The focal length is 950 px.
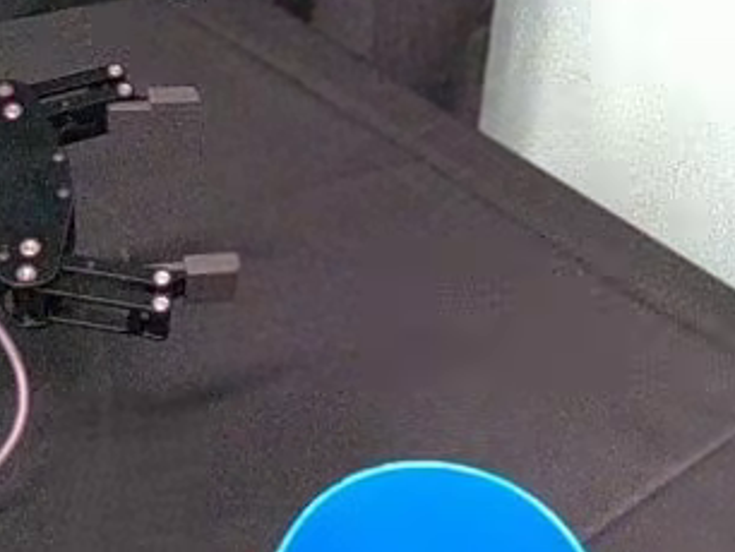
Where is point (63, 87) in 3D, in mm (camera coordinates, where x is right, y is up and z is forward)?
(-111, 68, 352)

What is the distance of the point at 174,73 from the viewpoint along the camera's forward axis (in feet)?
2.217

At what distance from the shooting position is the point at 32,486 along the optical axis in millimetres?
368

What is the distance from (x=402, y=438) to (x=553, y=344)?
0.326ft

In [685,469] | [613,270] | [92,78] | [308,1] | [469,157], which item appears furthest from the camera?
[308,1]

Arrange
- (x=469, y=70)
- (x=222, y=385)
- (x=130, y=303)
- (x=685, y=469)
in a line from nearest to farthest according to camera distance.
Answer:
(x=130, y=303)
(x=685, y=469)
(x=222, y=385)
(x=469, y=70)

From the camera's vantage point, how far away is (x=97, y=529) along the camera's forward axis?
13.88 inches

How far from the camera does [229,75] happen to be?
67.6cm

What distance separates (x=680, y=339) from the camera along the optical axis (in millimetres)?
462

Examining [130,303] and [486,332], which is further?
[486,332]

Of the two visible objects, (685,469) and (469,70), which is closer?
(685,469)

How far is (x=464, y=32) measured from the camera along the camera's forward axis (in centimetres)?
80.4

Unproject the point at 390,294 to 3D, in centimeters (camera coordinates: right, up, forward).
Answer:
(1.1, -1.0, 48.2)

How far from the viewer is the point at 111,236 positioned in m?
0.512

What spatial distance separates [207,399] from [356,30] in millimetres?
560

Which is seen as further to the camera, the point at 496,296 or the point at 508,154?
the point at 508,154

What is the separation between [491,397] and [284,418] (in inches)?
3.67

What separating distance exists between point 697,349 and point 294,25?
0.432 m

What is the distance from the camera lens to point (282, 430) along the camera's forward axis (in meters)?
0.400

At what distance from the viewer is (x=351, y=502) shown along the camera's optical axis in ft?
0.559

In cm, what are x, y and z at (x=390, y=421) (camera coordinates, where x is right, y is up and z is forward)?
(1.0, -6.4, 40.8)

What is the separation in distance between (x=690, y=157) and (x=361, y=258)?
0.440m

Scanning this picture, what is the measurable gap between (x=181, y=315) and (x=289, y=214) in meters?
0.104
